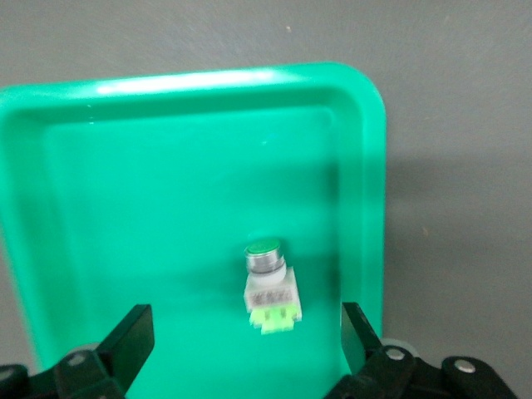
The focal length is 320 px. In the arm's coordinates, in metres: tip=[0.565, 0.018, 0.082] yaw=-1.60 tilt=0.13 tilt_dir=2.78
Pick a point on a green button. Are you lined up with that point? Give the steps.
Green button: at (270, 285)
Spot straight below the gripper: (258, 269)
Gap right in the image ≈ 0.008 m
Gap up in the image ≈ -0.013 m
Image right, in the arm's axes = (cos(yaw), sin(yaw)) = (cos(-1.60), sin(-1.60)) = (-0.029, -1.000)
Image up, in the arm's axes = (-sin(yaw), cos(yaw)) = (1.000, -0.029)
Move = gap right × image right + gap up × image up = 0.008 × (-0.029, -1.000) + (-0.013) × (1.000, -0.029) = (-0.013, -0.008) m
Goal = tip + move = (0.565, 0.018) + (-0.013, -0.008) = (0.552, 0.010) m
Length of the move = √((-0.013)² + (-0.008)²) = 0.015 m
Lined up (within 0.02 m)? 0.015 < 0.02, so yes
